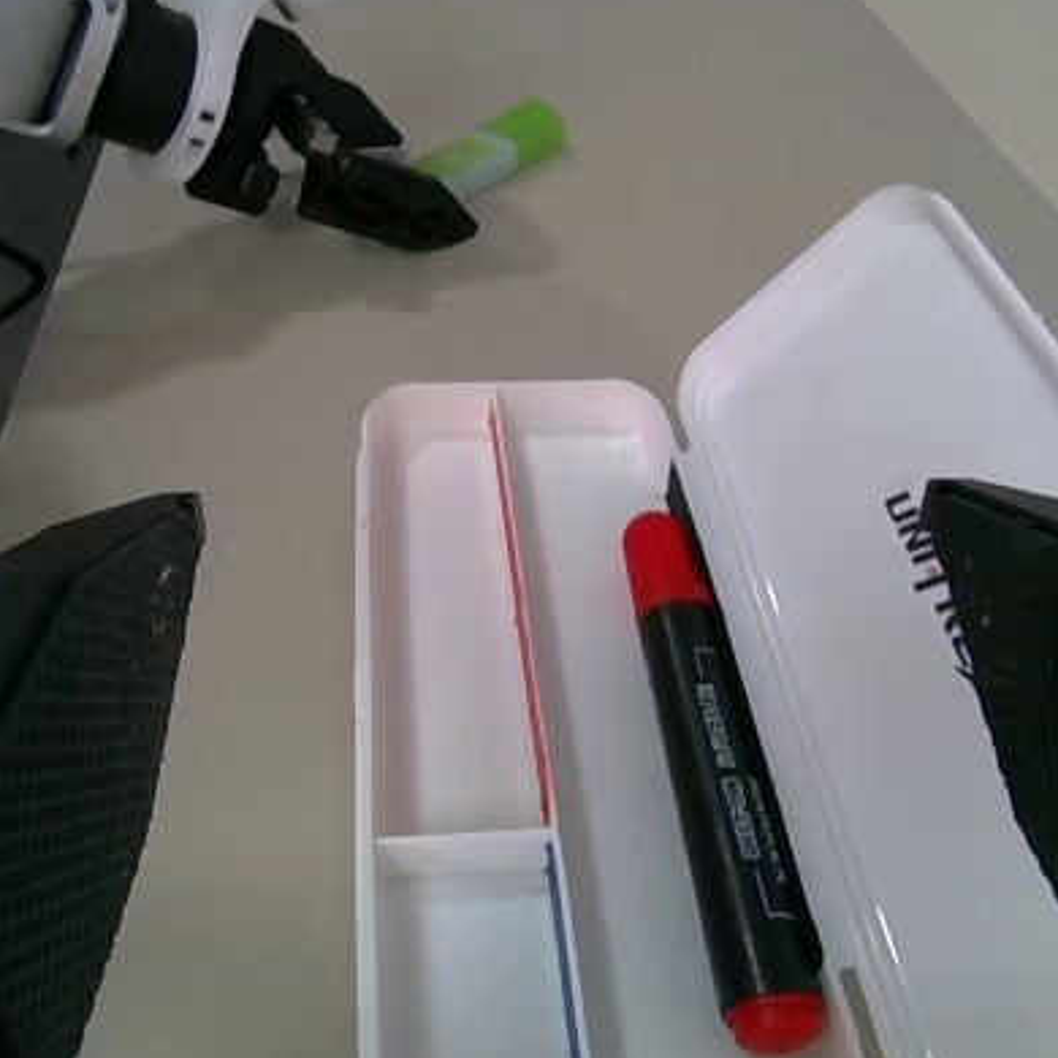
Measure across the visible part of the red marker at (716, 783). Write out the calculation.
Physical size ≈ 2.0 cm
Opposite edges: (674, 793), (767, 772)
Size in pixels = sqrt((767 - 674)^2 + (793 - 772)^2) = 95 px
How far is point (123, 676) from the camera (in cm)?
8.0
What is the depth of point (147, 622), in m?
0.086
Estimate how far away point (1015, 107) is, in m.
0.517
